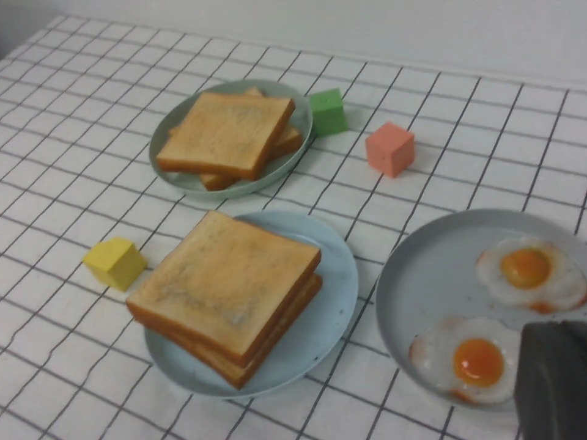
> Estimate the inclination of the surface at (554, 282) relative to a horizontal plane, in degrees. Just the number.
4
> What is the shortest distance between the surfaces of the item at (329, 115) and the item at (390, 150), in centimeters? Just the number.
6
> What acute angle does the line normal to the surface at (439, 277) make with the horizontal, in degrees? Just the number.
89
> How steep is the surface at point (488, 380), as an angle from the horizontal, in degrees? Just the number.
17
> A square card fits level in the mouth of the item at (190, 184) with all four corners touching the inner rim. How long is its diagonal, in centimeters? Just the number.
18
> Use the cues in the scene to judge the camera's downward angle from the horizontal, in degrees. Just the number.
46
